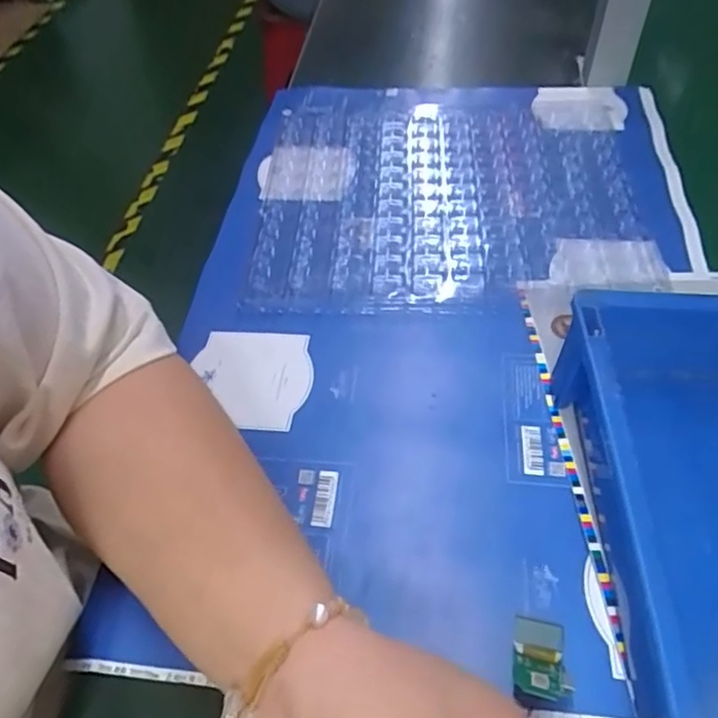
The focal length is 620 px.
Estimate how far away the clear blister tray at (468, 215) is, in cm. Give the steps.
Opposite edges: (260, 205), (636, 205)
Actual size ≈ 30.4 cm
Apparent size = 636 − 260 = 376 px
Depth = focal length × actual size ÷ apparent size = 620 × 30.4 ÷ 376 = 50.1 cm
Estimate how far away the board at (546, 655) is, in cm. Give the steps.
Opposite edges: (523, 616), (533, 706)
Actual size ≈ 4.1 cm
Apparent size = √((533 − 523)² + (706 − 616)²) = 91 px
Depth = focal length × actual size ÷ apparent size = 620 × 4.1 ÷ 91 = 27.9 cm
